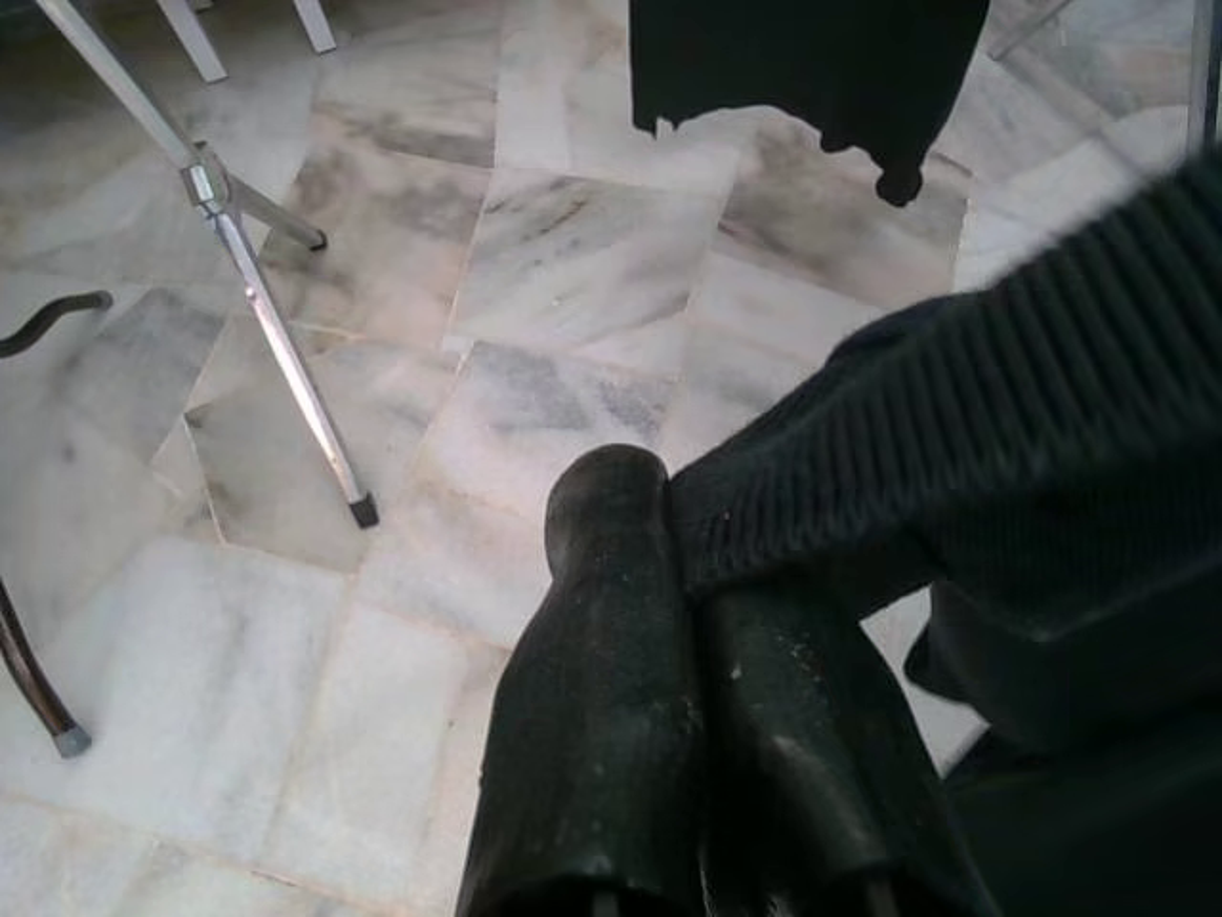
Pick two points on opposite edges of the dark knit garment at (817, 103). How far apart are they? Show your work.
True span: about 33.8 cm
Edge pixels: (634, 103), (953, 103)
Apparent span = 953 - 634 = 319 px
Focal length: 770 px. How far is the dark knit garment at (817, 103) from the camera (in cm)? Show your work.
Distance from the camera = focal length * true span / apparent span = 770 * 33.8 / 319 = 81.6 cm
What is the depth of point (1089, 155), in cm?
102.0
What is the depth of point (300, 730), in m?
0.725
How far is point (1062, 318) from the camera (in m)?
0.071
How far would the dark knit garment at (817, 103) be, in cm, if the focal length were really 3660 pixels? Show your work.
Distance from the camera = focal length * true span / apparent span = 3660 * 33.8 / 319 = 387.8 cm
